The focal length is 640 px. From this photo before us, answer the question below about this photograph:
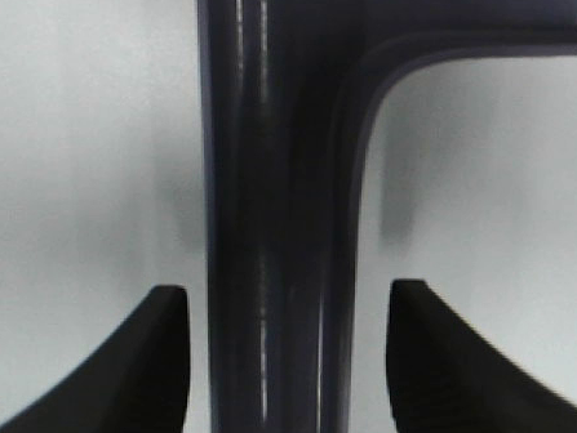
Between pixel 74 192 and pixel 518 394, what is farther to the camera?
pixel 74 192

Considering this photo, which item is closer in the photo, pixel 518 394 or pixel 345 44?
pixel 518 394

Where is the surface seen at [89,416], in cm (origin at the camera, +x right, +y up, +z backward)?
(-2.3, -2.3, -7.7)

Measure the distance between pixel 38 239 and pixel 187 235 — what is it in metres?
0.030

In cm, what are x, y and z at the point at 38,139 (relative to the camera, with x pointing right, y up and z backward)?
(-4.8, 1.5, -12.2)

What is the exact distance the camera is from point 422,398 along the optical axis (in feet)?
0.342

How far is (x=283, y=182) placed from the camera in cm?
13.1

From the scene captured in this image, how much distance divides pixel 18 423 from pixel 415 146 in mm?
85

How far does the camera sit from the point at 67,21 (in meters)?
0.115

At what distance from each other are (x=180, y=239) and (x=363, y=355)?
1.90 inches

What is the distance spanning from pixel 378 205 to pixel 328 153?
0.049 feet

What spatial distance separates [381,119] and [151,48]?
0.154 ft

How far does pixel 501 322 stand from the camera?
0.467ft

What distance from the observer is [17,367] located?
5.51 inches

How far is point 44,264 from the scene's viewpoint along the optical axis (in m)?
0.131

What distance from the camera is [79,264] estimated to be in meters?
0.131

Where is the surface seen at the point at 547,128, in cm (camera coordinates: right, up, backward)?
(5.2, 1.8, -12.7)

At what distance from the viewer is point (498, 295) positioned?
0.140 metres

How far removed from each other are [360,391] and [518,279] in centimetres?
4.3

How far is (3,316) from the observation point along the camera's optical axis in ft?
0.443
